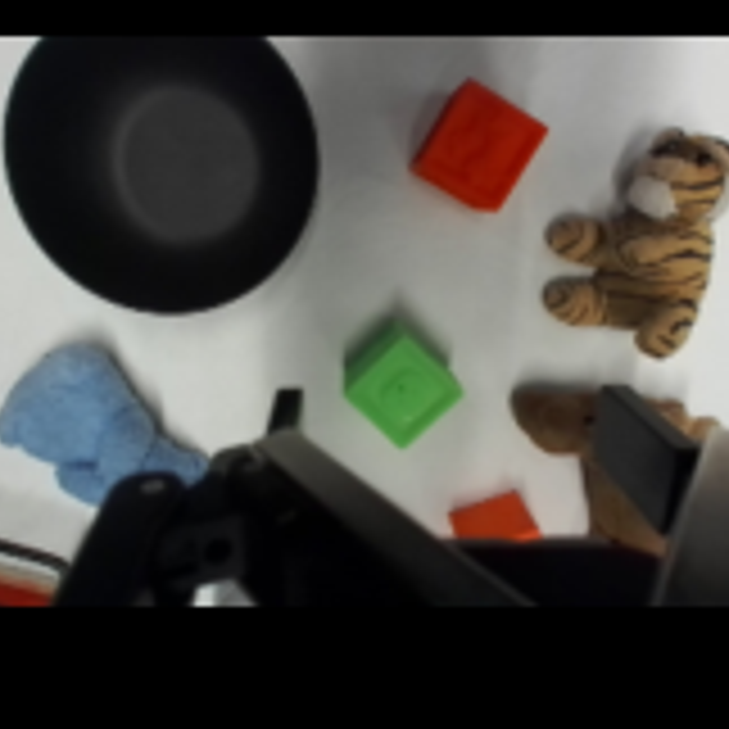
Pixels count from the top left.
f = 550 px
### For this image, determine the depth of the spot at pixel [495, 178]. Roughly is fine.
about 0.32 m

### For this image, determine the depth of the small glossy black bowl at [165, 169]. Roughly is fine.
about 0.35 m

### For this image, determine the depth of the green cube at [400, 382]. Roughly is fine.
about 0.35 m

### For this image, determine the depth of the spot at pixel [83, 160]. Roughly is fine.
about 0.33 m

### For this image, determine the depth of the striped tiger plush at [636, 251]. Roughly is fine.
about 0.32 m

